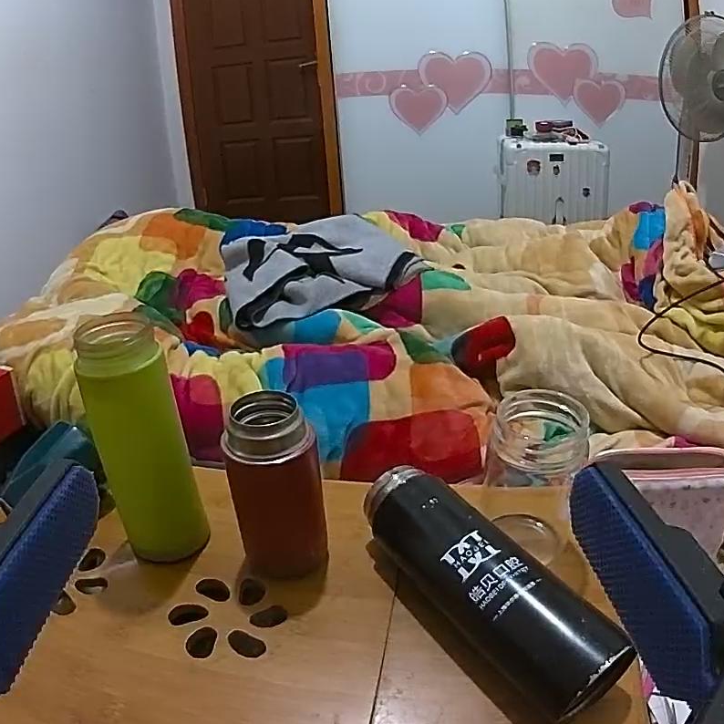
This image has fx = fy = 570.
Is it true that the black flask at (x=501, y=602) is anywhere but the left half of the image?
yes
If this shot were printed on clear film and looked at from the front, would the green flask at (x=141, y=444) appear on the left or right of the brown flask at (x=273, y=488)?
left
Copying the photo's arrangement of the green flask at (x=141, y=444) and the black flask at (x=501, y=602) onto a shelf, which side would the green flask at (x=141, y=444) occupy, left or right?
left
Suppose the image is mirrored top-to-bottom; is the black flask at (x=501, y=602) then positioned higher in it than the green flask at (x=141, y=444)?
yes
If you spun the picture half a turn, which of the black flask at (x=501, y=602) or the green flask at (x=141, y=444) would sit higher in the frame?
the black flask
